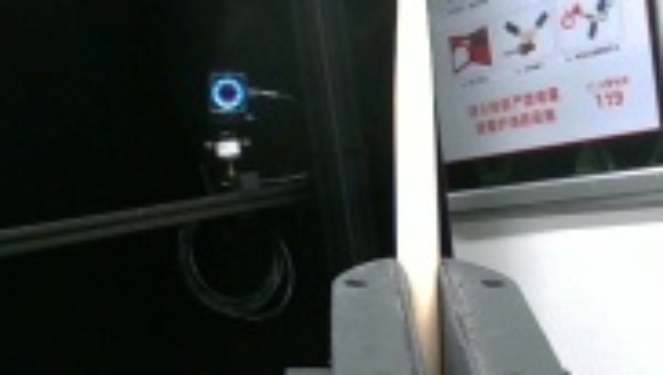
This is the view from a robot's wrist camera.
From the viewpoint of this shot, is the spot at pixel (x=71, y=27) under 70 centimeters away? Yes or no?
No
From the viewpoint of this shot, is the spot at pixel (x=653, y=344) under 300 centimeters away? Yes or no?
Yes
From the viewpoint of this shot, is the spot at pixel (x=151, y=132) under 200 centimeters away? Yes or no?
Yes
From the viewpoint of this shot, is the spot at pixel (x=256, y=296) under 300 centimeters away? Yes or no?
Yes
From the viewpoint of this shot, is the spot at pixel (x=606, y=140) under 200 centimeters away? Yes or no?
Yes
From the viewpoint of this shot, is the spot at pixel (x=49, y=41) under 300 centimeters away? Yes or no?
Yes
